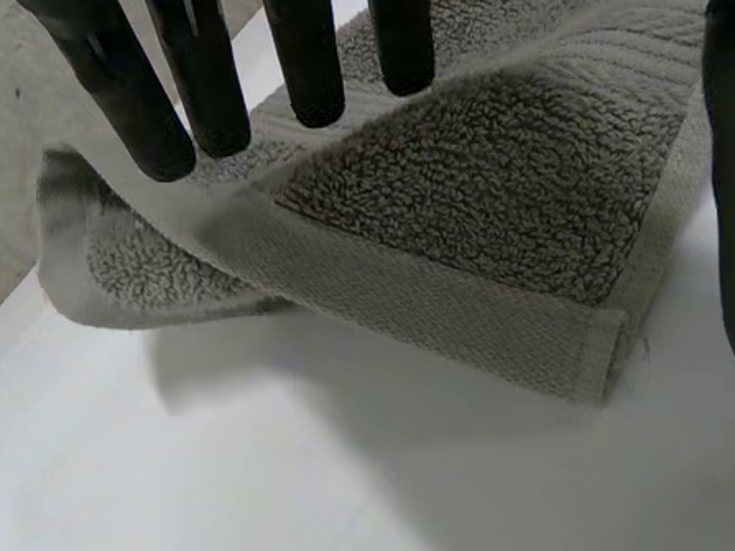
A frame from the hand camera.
Query: Between the spot at (117, 548) and the spot at (40, 518), which is at greater depth?
Result: The spot at (40, 518).
Query: The spot at (41, 305) is it farther from camera than the spot at (239, 25)? Return a boolean.
Result: False
Query: Estimate depth: the spot at (7, 28).
Result: It's 557 mm away.
Query: Give the 3D distance separating the spot at (7, 28) and the spot at (40, 518).
Result: Somewhere around 458 mm.
Query: Depth estimate for the spot at (402, 543), please.
Result: Close to 137 mm.
